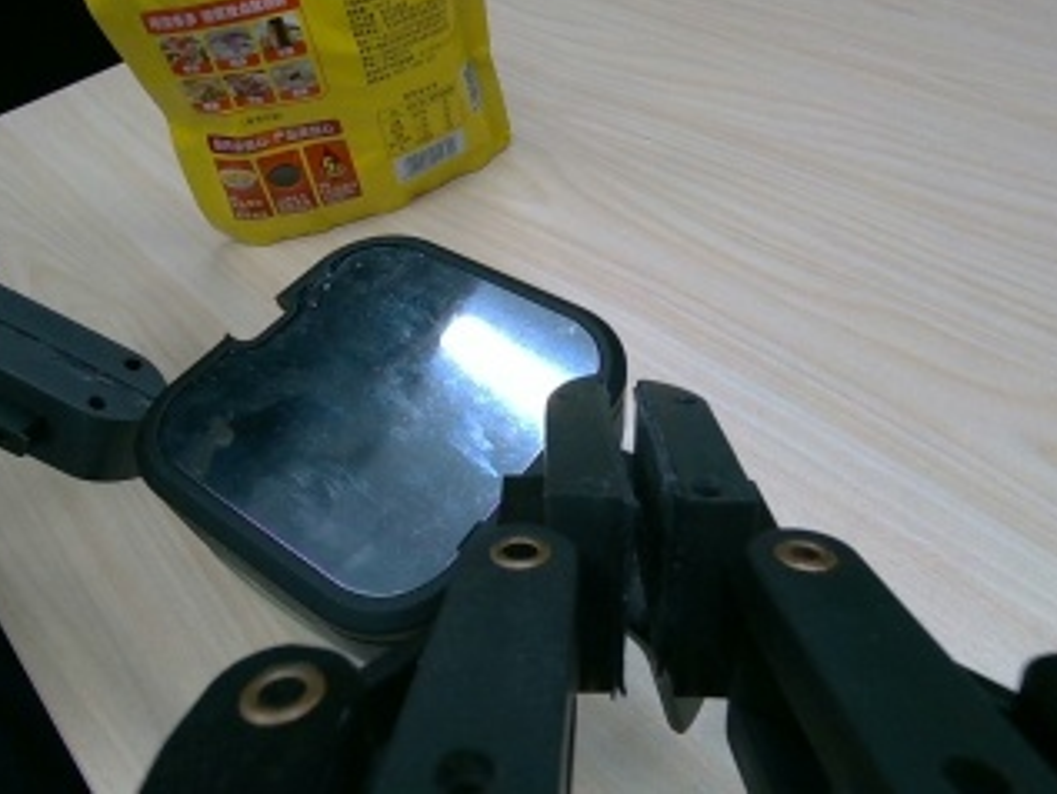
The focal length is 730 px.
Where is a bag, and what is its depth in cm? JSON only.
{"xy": [328, 98], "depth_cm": 26.8}
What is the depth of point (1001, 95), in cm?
33.7
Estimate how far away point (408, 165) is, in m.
0.300
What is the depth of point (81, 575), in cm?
21.4
